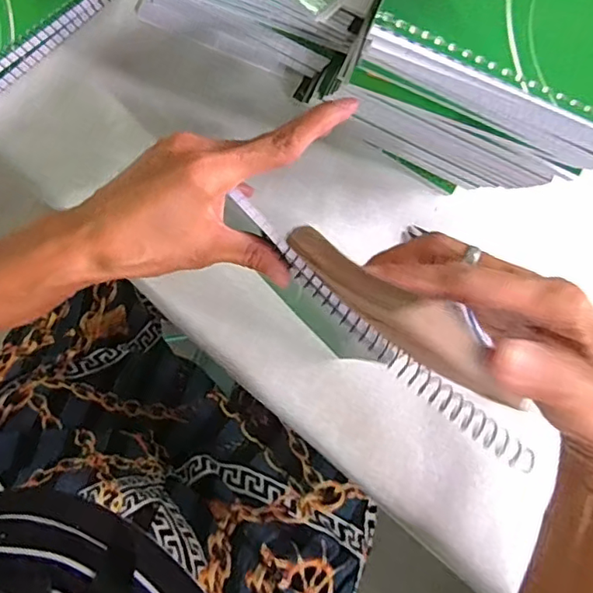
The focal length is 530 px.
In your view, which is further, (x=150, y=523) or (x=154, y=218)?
(x=150, y=523)

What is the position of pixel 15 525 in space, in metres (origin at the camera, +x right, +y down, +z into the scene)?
(-0.191, 0.150, 0.356)

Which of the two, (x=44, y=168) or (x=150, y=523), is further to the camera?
(x=150, y=523)

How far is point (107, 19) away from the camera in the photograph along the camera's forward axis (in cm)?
33.5

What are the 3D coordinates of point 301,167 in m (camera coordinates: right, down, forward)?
(0.001, -0.094, 0.374)

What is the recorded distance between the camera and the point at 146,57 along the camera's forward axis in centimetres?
34.1

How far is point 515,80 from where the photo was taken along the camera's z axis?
0.242m

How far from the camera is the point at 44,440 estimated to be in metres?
0.449

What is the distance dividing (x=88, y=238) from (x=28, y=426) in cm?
28.9

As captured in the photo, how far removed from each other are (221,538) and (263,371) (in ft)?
0.544

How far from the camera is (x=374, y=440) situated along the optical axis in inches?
14.60

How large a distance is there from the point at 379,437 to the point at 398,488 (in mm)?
31

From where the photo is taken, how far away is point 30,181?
0.328 m

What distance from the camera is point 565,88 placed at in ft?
0.820

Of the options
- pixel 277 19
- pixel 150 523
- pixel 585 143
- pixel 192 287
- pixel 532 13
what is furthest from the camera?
pixel 150 523

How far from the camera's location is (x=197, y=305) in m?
0.355

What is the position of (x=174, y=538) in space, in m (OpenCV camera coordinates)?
(-0.091, 0.162, 0.394)

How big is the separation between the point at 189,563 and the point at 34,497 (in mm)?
117

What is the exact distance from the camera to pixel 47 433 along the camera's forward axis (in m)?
0.455

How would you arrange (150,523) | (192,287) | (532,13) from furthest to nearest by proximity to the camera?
(150,523), (192,287), (532,13)

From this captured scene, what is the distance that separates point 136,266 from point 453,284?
147mm

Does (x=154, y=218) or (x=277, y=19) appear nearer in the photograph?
(x=154, y=218)

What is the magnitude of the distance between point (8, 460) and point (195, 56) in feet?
1.166
